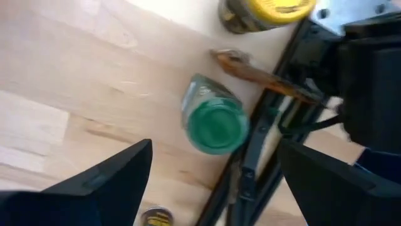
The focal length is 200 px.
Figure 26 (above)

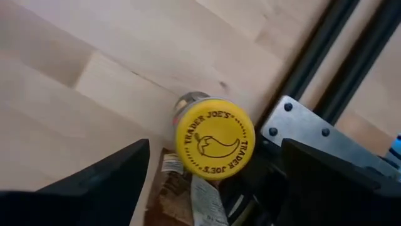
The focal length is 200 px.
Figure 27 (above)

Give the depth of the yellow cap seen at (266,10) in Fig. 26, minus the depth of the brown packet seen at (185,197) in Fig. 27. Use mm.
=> -29 mm
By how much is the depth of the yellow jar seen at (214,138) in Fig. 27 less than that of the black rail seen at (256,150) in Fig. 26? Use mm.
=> 113 mm
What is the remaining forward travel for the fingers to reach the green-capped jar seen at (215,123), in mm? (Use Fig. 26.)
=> roughly 35 mm
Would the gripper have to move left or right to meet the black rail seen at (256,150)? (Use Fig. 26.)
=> right
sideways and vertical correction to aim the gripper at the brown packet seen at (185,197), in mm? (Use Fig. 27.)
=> left by 22 mm, down by 59 mm
